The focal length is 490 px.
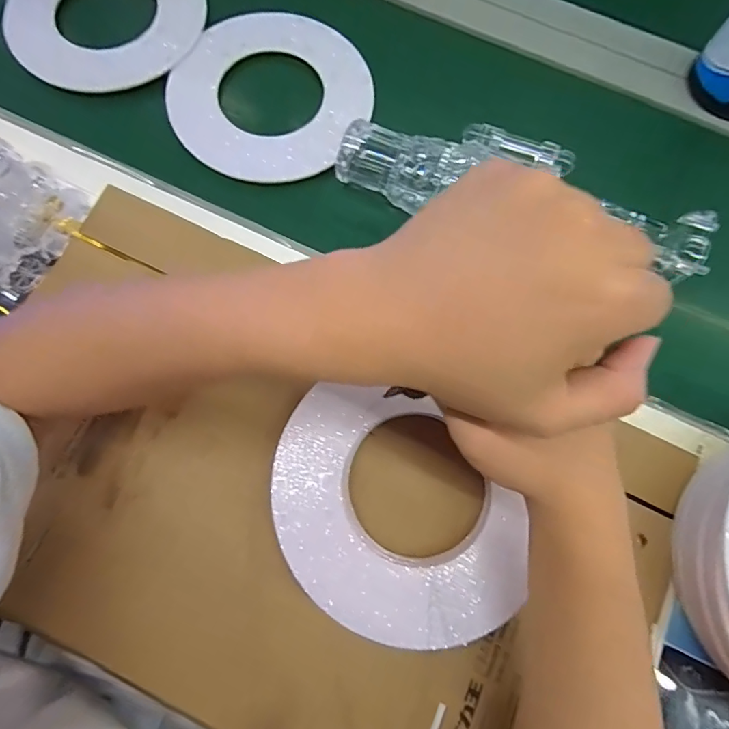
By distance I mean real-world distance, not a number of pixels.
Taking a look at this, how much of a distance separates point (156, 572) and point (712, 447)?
44.1cm

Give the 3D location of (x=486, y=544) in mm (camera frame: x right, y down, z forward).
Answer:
(80, 120, 329)

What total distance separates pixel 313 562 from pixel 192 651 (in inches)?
4.91

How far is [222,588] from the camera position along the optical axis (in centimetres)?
36.9

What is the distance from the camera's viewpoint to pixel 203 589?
0.364 meters

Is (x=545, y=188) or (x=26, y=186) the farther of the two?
(x=26, y=186)

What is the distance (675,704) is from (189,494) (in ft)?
1.238

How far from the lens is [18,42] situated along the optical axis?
432 mm

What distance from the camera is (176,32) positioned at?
1.483ft

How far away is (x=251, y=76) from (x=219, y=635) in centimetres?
48.8

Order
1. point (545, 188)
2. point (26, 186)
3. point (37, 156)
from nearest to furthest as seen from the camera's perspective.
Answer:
point (545, 188) → point (26, 186) → point (37, 156)

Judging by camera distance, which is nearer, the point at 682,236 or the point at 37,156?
the point at 682,236

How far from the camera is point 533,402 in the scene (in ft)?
0.605

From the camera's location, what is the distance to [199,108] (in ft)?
1.448

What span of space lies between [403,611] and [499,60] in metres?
0.785

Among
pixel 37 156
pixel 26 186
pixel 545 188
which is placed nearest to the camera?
pixel 545 188

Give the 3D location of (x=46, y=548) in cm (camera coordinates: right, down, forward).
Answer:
(-22.5, 13.0, 33.2)

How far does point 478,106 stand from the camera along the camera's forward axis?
0.803m

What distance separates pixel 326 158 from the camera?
0.446m

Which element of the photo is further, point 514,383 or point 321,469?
point 321,469

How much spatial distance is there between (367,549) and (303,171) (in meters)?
0.330

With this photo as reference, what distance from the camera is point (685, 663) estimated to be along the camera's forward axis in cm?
36.0

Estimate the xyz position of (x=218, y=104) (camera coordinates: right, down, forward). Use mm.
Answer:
(-139, -244, 447)
